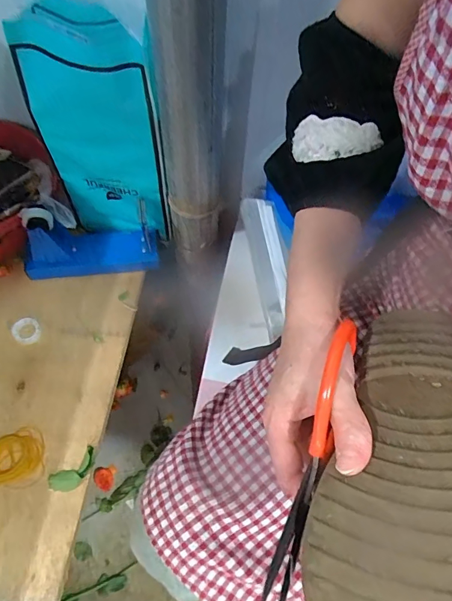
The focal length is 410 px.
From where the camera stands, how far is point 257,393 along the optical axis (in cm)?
41.0

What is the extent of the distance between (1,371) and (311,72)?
1.834 ft

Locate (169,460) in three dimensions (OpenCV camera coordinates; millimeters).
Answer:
(-54, 155, 398)

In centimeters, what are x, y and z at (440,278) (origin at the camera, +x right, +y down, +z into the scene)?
(16.7, -1.7, 31.8)

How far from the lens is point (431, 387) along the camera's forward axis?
0.881 feet

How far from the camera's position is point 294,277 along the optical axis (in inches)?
11.72

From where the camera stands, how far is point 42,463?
1.777 ft

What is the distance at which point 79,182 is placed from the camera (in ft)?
1.96

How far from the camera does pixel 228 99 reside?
0.54 m

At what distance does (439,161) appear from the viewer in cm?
23.4

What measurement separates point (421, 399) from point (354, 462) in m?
0.07

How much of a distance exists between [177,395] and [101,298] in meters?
0.37

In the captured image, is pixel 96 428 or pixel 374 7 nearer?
pixel 374 7

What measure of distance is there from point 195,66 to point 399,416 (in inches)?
14.90

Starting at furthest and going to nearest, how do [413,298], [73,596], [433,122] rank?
[73,596] > [413,298] > [433,122]

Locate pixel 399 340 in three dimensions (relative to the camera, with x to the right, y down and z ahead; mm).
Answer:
(131, 30, 307)

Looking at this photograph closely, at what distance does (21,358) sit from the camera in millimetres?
610

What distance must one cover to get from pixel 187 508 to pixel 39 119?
472mm

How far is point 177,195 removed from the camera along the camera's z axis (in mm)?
566

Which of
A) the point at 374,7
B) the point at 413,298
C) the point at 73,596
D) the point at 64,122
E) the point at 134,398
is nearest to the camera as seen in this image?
the point at 374,7

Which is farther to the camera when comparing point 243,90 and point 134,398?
point 134,398

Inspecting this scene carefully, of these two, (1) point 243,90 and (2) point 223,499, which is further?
(1) point 243,90

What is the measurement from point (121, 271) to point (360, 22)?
1.595ft
